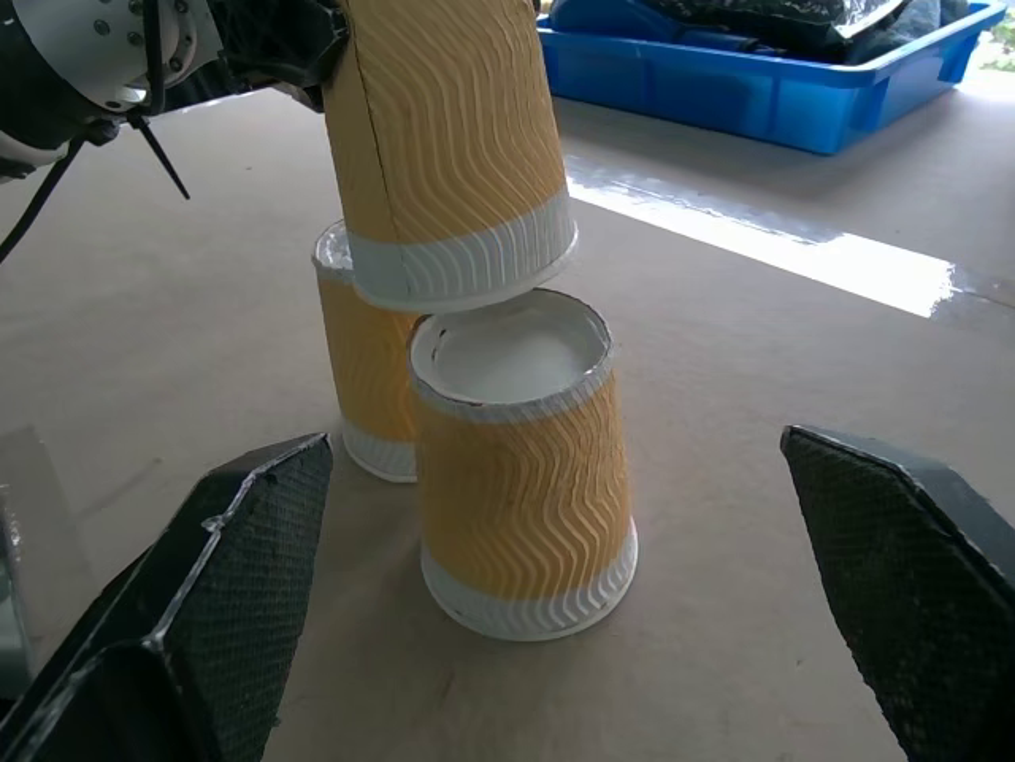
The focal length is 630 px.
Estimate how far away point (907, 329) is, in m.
0.29
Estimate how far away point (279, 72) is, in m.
0.16
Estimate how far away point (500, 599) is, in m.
0.18
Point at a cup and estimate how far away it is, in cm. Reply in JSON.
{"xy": [530, 538], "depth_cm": 16.9}
